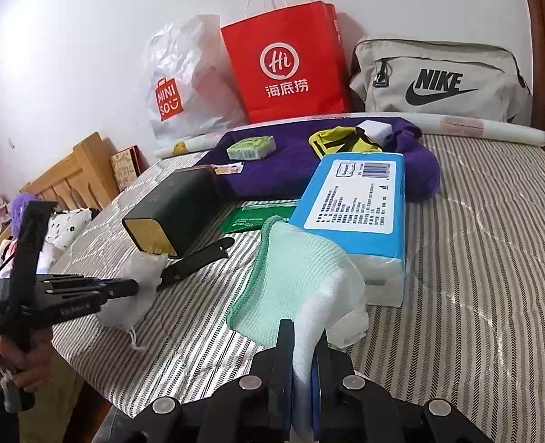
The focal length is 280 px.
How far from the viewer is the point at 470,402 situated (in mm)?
114

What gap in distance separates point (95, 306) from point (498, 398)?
13.03 inches

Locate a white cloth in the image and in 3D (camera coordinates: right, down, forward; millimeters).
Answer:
(322, 311), at (20, 35, 104)

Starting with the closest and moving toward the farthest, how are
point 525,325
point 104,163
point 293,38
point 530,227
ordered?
point 525,325, point 530,227, point 293,38, point 104,163

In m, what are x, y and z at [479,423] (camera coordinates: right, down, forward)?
(0.126, 0.121, 0.100)

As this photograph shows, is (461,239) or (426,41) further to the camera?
(426,41)

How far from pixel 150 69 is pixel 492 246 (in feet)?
2.52

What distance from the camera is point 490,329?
146mm

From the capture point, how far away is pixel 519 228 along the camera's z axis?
209 millimetres

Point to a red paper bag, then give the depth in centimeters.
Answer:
(287, 67), 52.2 centimeters

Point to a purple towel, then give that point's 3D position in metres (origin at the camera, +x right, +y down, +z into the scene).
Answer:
(287, 161), at (0.023, -0.096, 0.438)

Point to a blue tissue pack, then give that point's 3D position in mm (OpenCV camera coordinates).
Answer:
(354, 193), at (66, -24, 220)

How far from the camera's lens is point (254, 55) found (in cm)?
52.6

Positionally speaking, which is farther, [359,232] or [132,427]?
[359,232]

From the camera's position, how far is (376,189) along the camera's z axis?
218 millimetres

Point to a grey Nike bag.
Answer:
(440,81)

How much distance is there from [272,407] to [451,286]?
0.635 feet

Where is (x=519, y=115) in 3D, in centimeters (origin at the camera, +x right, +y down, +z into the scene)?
(51.6, -25.7, 39.0)

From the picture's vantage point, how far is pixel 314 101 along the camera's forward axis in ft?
1.80

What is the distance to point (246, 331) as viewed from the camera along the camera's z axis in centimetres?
13.0

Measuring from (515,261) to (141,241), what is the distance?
0.42m

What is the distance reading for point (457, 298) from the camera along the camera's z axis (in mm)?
177

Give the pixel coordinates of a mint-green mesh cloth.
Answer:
(291,260)
